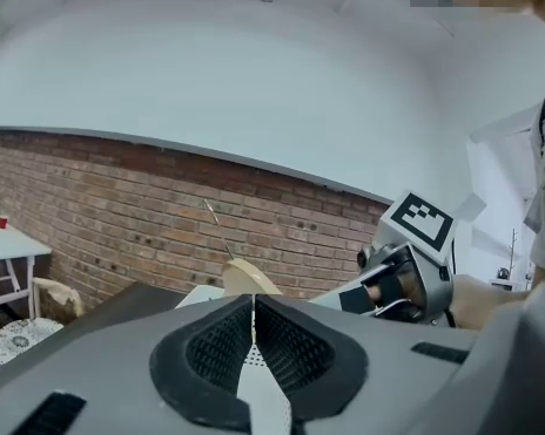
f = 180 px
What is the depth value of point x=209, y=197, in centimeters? 80.9
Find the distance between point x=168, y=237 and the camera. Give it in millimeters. 753
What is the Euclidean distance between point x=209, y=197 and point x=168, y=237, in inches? 10.9
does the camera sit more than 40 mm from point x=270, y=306 Yep
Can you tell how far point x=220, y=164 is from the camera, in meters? 0.824
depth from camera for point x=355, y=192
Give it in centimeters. 90.7
